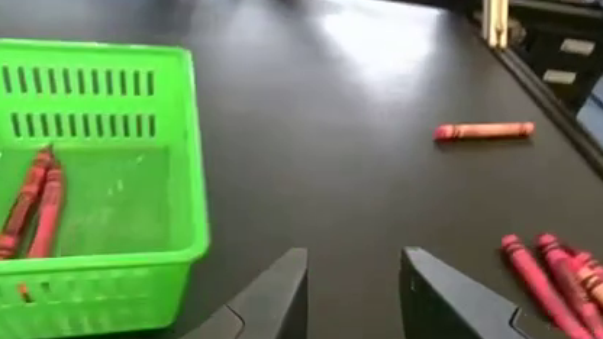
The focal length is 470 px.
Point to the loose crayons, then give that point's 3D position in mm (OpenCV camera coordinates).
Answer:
[586,303], at (136, 64, 221)

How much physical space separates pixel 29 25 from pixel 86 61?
0.616ft

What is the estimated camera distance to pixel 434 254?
24.7 cm

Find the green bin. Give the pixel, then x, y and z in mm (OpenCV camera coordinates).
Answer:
(19, 197), at (-129, 13, 211)

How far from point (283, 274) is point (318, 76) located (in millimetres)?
319

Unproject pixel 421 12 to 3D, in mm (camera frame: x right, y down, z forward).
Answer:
(143, -188, 569)

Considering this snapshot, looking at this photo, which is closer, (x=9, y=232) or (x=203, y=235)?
(x=203, y=235)

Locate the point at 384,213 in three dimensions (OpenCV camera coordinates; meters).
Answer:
(0.047, 0.025, 0.266)

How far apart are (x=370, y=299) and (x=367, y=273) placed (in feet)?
0.052

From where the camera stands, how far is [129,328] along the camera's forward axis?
0.175 metres

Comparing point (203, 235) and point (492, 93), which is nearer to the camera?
point (203, 235)

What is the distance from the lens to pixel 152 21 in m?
0.423

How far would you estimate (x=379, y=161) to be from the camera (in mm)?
307

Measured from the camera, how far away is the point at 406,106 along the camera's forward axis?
0.372 m

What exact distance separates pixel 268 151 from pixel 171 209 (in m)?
0.086

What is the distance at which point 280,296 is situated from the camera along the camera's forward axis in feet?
0.253

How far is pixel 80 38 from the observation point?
37.3 centimetres

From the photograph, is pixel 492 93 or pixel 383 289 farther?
pixel 492 93

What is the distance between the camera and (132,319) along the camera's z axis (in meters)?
0.169
